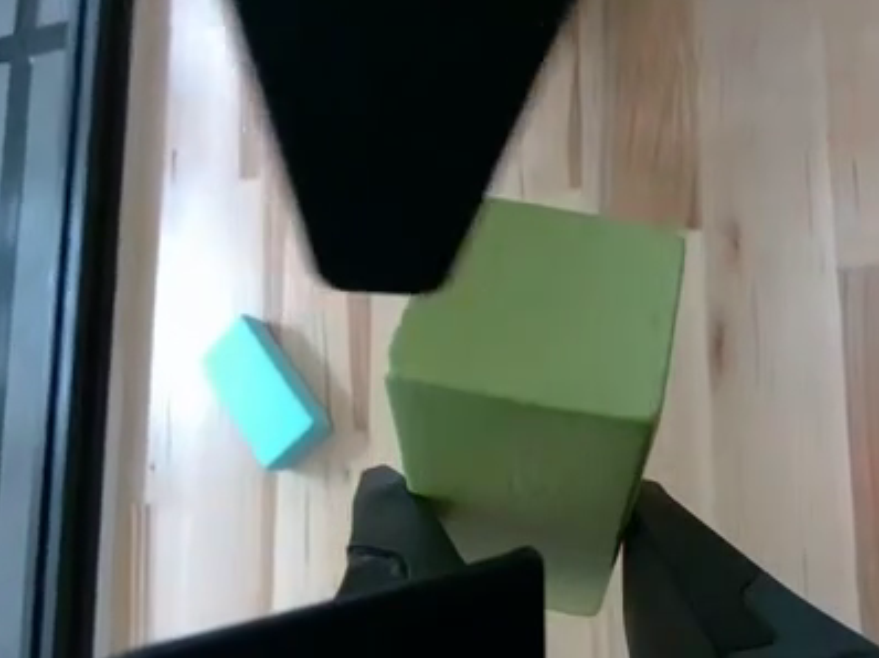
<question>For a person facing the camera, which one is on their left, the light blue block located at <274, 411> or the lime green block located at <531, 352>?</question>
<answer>the lime green block</answer>
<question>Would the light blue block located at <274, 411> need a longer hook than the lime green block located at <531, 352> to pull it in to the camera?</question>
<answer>yes</answer>
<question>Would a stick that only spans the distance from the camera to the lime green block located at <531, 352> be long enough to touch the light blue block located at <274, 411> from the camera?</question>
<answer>no</answer>
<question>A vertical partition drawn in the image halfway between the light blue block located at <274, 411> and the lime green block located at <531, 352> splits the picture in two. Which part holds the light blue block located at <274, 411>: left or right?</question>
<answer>left</answer>
